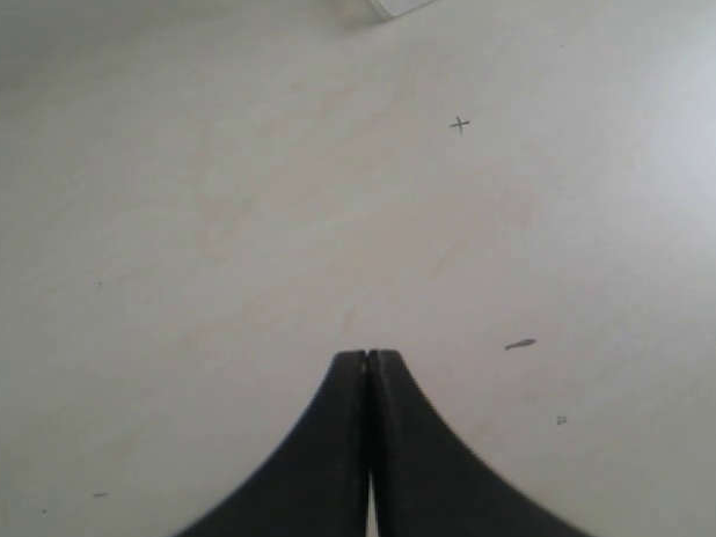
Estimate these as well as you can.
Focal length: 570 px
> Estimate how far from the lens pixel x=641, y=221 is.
27.1 cm
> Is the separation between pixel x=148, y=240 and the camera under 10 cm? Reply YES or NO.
NO
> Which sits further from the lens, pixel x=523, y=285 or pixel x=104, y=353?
pixel x=523, y=285
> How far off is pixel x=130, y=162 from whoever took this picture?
23.9 cm
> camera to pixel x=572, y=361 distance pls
24.2 cm
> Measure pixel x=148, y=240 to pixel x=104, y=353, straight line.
4.6 cm
